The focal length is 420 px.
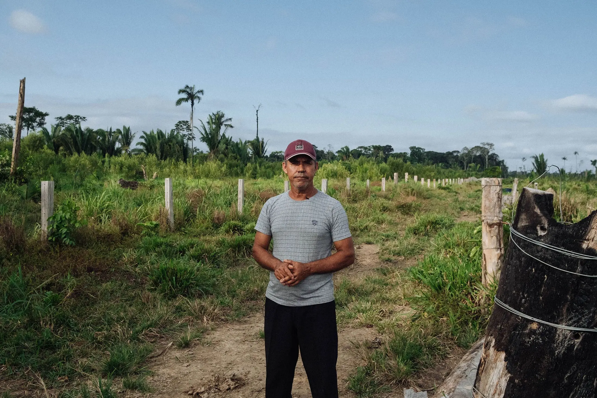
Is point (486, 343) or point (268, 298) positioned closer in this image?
point (486, 343)

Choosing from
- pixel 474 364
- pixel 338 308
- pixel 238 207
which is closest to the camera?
pixel 474 364

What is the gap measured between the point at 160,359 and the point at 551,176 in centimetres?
3808

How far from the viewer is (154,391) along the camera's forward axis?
11.1ft

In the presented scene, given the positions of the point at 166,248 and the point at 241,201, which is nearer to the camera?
the point at 166,248

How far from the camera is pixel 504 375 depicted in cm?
178

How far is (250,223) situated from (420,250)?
3.47 meters

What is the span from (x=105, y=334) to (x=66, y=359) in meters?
0.46

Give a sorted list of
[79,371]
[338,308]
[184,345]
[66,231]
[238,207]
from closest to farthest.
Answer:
[79,371] → [184,345] → [338,308] → [66,231] → [238,207]

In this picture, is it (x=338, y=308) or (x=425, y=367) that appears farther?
(x=338, y=308)

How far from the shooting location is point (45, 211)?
6570 millimetres

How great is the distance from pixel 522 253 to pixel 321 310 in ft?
3.44

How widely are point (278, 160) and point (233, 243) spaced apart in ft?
120

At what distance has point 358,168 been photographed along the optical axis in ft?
94.6

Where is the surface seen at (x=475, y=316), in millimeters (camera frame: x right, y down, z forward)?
(1829, 1214, 4293)

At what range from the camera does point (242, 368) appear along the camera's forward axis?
3811 millimetres

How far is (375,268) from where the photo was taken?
23.4 ft

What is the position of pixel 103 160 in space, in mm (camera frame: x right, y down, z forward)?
(-10930, -2153, 23328)

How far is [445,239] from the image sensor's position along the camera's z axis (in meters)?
6.79

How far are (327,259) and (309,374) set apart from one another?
669 mm

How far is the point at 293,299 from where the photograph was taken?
2.29 m

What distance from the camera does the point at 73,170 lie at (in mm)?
18531

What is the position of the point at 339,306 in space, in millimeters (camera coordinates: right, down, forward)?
(508, 1339, 5180)
